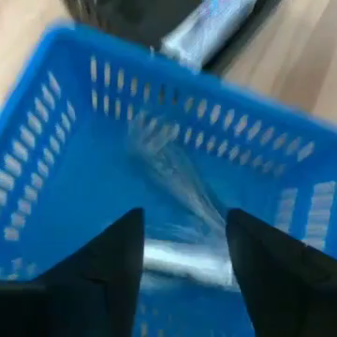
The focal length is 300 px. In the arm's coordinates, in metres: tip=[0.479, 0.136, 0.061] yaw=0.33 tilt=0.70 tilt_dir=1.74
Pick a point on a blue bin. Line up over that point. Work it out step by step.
Blue bin: pixel (26, 188)
Where the gripper would land: (165, 241)
Error right in the image ≈ -0.071 m
Error up in the image ≈ 0.022 m
Image right, in the arm's axes = (cos(yaw), sin(yaw)) = (cos(0.33), sin(0.33)) = (0.946, 0.324)
Image up, in the arm's axes = (-sin(yaw), cos(yaw)) = (-0.324, 0.946)
Move = error right · image right + error up · image up = -0.071 · (0.946, 0.324) + 0.022 · (-0.324, 0.946) = (-0.074, -0.002) m
Target = tip + move = (0.479, 0.136) + (-0.074, -0.002) = (0.405, 0.134) m
Distance to move = √((-0.074)² + (-0.002)²) = 0.074 m
Lined up to begin with (within 0.02 m)? 0.074 ≥ 0.02, so no
